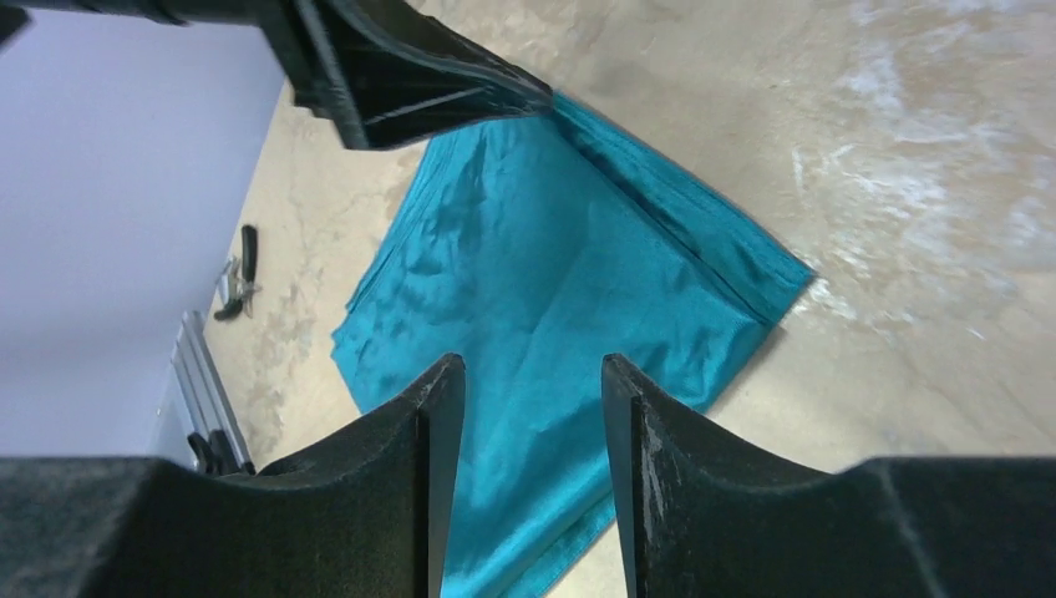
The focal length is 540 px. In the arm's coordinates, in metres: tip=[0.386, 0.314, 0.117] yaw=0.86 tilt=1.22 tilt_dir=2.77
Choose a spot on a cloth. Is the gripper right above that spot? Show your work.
Cloth: at (565, 256)
Where the gripper would land: (696, 378)
Offset right in the picture ≈ -0.066 m
Offset up in the picture ≈ 0.065 m
Picture right, in the arm's axes = (cos(yaw), sin(yaw)) = (cos(0.86), sin(0.86)) = (0.652, 0.758)
Picture up, in the arm's axes = (-sin(yaw), cos(yaw)) = (-0.758, 0.652)
Move = offset right × picture right + offset up × picture up = -0.066 × (0.652, 0.758) + 0.065 × (-0.758, 0.652) = (-0.092, -0.008) m
Target = tip + move = (0.386, 0.314) + (-0.092, -0.008) = (0.294, 0.306) m
Length of the move = √((-0.092)² + (-0.008)²) = 0.092 m
Lined up (within 0.02 m)? 0.092 ≥ 0.02, so no
